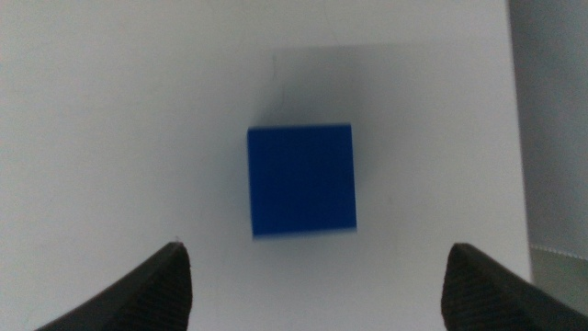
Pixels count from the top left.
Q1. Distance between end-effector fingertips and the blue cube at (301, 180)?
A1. 3.9 inches

